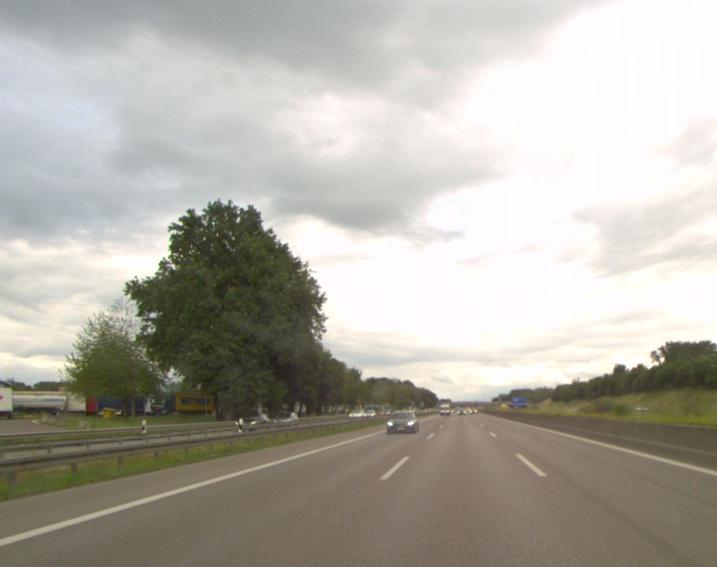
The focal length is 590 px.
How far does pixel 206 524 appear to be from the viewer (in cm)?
888

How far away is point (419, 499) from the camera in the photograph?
10297 mm

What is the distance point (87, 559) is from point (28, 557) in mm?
904

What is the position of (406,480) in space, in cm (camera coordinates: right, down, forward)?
(108, 447, 1315)

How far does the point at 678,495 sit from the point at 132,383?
207 ft

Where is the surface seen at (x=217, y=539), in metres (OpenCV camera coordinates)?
(-1.87, 3.38, 7.82)

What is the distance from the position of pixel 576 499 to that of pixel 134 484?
10674mm

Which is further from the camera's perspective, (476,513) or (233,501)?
(233,501)

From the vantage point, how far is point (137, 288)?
66077 mm

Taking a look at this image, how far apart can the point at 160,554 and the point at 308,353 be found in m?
64.4

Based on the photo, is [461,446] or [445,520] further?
[461,446]

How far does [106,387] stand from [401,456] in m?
49.1

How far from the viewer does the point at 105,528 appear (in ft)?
29.7

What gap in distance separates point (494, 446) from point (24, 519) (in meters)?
17.1

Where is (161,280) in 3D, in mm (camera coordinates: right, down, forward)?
(-20361, 303, 69415)

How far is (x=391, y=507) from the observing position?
9.57 metres

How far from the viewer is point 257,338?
70.7 m

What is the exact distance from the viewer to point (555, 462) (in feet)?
51.6

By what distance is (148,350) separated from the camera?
209 ft

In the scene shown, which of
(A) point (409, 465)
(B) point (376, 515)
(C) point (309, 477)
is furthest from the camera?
(A) point (409, 465)

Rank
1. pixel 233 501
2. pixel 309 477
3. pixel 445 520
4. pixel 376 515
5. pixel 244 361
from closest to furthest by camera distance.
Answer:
pixel 445 520 → pixel 376 515 → pixel 233 501 → pixel 309 477 → pixel 244 361

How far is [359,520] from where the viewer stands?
8541mm
